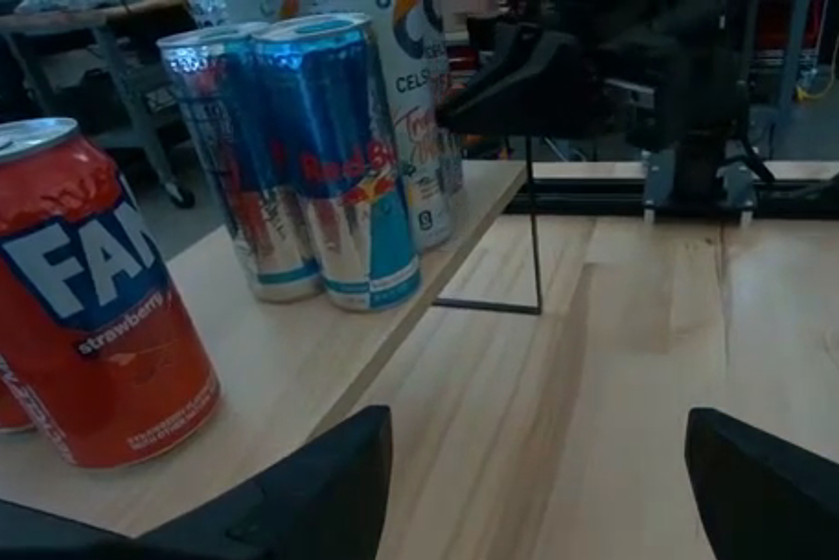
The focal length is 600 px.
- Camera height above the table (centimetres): 30.9
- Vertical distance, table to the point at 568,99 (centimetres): 22.4
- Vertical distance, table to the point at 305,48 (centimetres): 27.8
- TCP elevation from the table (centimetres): 23.0
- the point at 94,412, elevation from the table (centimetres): 18.4
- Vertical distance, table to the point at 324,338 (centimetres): 14.8
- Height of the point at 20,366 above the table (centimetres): 20.8
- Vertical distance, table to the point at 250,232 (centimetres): 19.3
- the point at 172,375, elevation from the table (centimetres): 18.3
